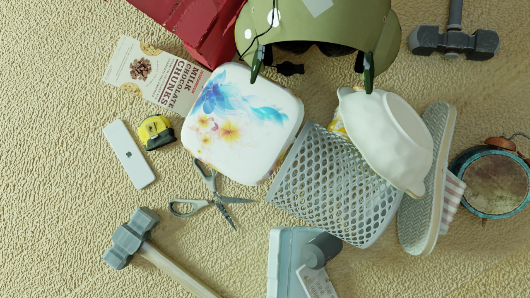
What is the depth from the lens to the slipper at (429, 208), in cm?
64.3
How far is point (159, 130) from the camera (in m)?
0.721
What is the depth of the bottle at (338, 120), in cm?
68.7
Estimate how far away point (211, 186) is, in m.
0.723
